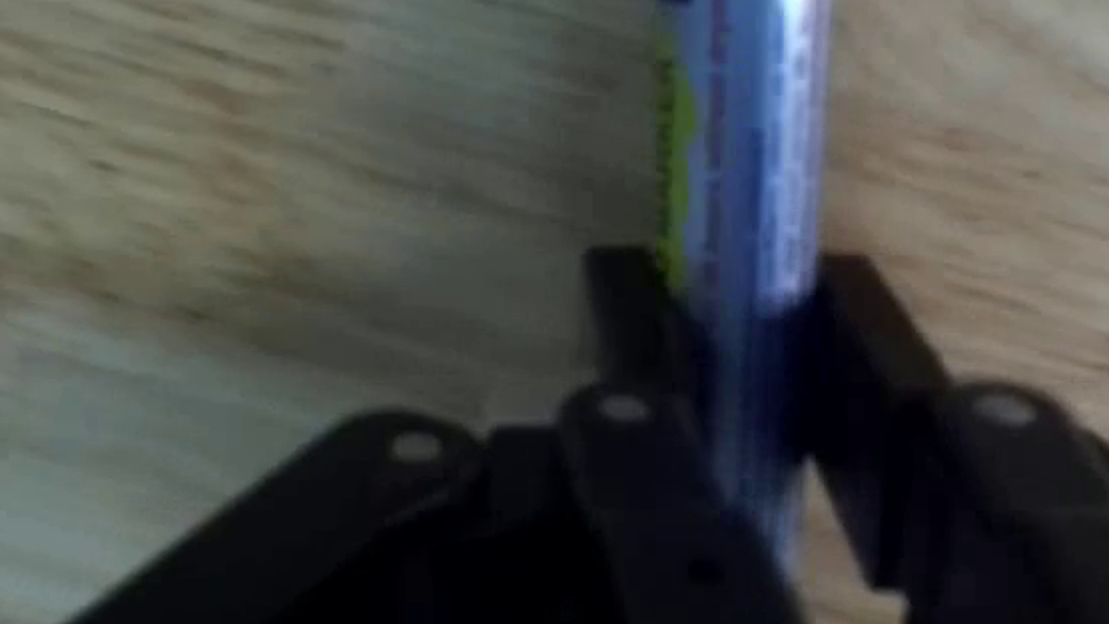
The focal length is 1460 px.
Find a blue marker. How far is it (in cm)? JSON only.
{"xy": [754, 58], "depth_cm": 14.7}
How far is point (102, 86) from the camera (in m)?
0.169
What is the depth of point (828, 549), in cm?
18.1
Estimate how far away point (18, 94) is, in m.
0.170
